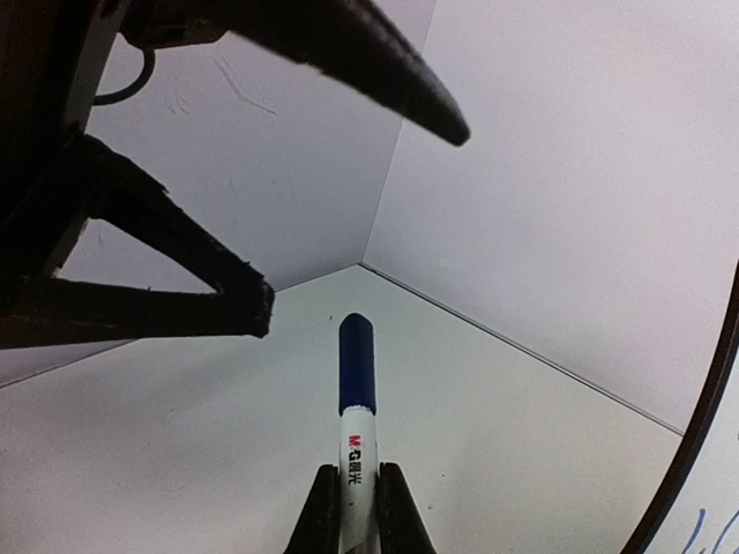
Comparing the marker @ (357, 444) with the spot at pixel (651, 73), the nearer to the camera is the marker @ (357, 444).
Seen from the camera, of the spot at pixel (700, 222) and the spot at pixel (443, 248) the further one is the spot at pixel (443, 248).
The spot at pixel (407, 461) has a depth from the camera of 34.9 centimeters.
The camera depth at the spot at pixel (453, 276) is 71.7 centimeters.
The camera sees the spot at pixel (195, 308) at a depth of 9.5 centimeters.
The depth of the spot at pixel (223, 314) is 10.0 centimeters.
